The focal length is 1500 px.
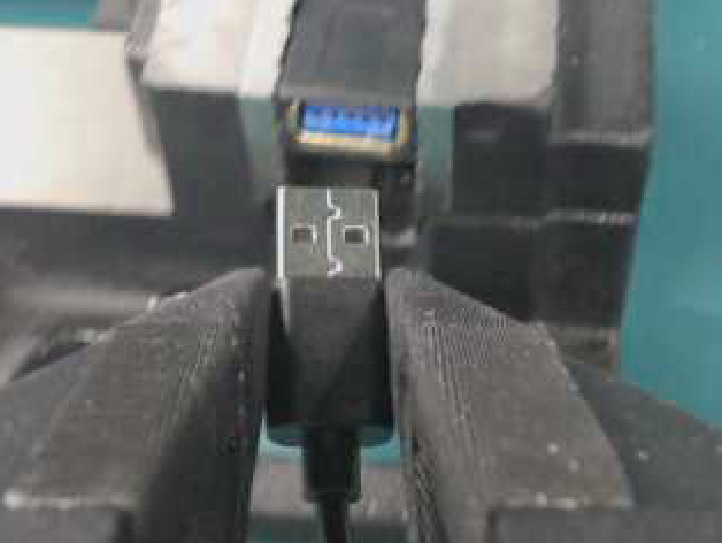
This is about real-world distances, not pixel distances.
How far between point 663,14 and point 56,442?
8.52 inches

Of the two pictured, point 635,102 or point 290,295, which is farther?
point 635,102

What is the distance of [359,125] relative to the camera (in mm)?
211

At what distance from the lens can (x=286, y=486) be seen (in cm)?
22.6

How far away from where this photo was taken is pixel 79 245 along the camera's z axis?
0.782 feet

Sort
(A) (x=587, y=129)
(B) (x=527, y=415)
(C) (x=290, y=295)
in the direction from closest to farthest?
(B) (x=527, y=415) < (C) (x=290, y=295) < (A) (x=587, y=129)

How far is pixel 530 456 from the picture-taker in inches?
3.85

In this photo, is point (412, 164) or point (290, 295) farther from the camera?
point (412, 164)

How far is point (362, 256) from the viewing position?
165 millimetres

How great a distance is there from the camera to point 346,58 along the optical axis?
21.0cm

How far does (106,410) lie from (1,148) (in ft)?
0.48

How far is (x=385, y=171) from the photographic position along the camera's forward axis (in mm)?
220

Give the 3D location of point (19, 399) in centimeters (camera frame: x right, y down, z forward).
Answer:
(-2.4, 0.9, 10.6)

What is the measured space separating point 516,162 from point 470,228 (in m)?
0.01

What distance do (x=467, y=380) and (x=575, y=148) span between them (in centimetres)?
10.4

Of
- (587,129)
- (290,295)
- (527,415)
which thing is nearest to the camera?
(527,415)

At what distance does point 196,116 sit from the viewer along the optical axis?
0.21 metres

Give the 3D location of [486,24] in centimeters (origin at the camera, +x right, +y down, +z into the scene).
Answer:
(1.8, -3.5, 21.3)

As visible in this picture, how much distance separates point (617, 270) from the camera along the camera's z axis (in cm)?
23.1

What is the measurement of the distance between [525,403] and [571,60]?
12.0cm

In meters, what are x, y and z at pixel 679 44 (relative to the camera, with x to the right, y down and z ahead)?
(0.060, -0.043, 0.285)

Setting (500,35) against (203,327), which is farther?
(500,35)

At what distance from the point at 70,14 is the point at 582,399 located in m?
0.21
